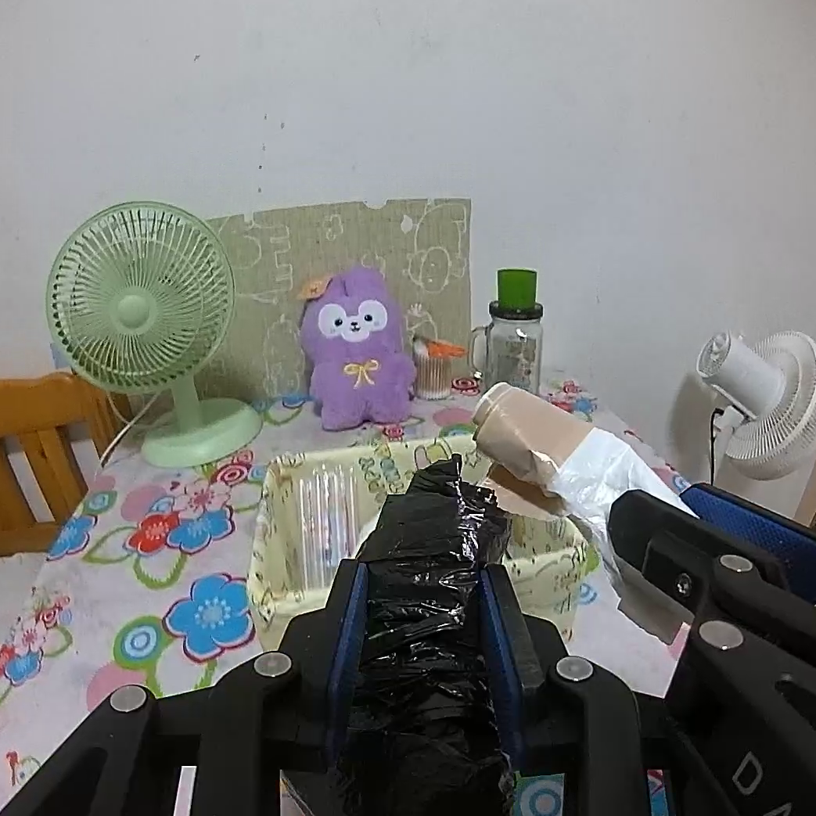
Q: If the black plastic bag roll at (432, 608) gets picked up only if it is not farther from the camera than the green desk fan at (139, 311), does the black plastic bag roll at (432, 608) get picked up?
A: yes
Q: Would the lens need a shorter focus distance for the green desk fan at (139, 311) than for the black plastic bag roll at (432, 608)?
A: no
Q: If this photo were printed on clear film and viewed from the back, would the purple plush toy at (355, 354) be on the left or right of the green desk fan at (139, 311)?
A: left
Q: If the green lid at (518, 289) and the green desk fan at (139, 311) swapped places, on which side of the green lid at (518, 289) would the green desk fan at (139, 311) then be in the image, left or right?
A: right
Q: From the camera's view, which side of the green lid at (518, 289) should I push, right or left, to slide it away from the purple plush toy at (355, 354)?
A: left
